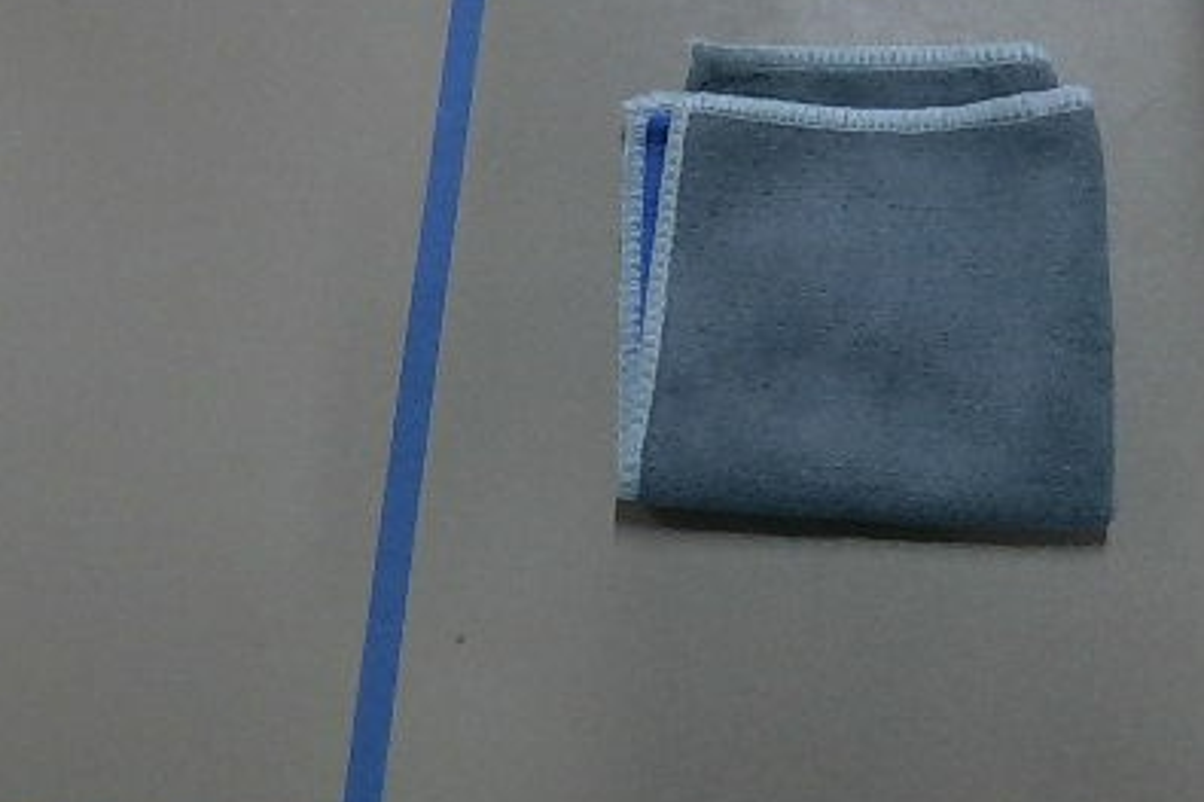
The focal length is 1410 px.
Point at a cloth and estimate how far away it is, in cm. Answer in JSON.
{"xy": [867, 336], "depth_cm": 36.7}
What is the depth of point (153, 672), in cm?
37.0
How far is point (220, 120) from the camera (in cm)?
41.9
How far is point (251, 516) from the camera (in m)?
0.381
